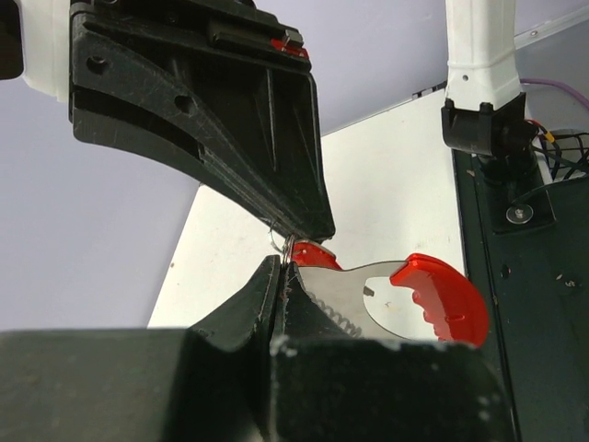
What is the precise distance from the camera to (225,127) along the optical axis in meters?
0.141

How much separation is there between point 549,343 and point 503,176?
219 mm

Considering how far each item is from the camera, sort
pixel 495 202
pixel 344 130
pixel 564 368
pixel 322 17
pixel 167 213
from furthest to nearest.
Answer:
pixel 167 213, pixel 344 130, pixel 322 17, pixel 495 202, pixel 564 368

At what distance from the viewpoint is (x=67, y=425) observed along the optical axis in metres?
0.029

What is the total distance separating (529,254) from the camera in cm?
43.7

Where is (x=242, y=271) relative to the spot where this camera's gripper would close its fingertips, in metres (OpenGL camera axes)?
(-0.098, -0.077, -0.596)

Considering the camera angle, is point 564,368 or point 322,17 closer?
point 564,368

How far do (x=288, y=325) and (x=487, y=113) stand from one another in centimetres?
40.9

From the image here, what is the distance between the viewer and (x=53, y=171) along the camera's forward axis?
29.88 inches

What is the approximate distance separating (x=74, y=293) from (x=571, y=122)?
3.004 feet

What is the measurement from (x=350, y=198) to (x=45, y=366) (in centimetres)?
65.4

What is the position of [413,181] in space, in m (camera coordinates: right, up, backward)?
(0.202, 0.072, -0.602)

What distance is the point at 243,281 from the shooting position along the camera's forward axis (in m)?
0.726

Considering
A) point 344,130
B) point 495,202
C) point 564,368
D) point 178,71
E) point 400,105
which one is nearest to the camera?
point 178,71

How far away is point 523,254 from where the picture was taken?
0.442m

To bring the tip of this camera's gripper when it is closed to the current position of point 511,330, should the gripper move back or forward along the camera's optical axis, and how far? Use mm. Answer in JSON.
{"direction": "forward", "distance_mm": 259}

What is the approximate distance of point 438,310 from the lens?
0.546 feet

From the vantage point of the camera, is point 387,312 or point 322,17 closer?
point 387,312

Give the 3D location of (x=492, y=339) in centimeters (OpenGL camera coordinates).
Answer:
(23.3, -13.3, -41.7)

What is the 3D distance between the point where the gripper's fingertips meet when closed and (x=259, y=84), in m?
0.078

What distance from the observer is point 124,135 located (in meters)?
0.154

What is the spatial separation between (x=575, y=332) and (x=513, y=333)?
5.6 cm

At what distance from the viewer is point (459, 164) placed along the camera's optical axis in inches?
22.49

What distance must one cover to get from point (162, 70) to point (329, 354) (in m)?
0.126

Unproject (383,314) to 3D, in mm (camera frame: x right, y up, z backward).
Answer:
(128, -126, -511)

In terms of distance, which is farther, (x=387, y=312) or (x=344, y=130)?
(x=344, y=130)

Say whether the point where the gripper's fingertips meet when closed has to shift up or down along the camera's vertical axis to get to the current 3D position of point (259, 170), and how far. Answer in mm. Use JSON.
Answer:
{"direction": "up", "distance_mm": 39}
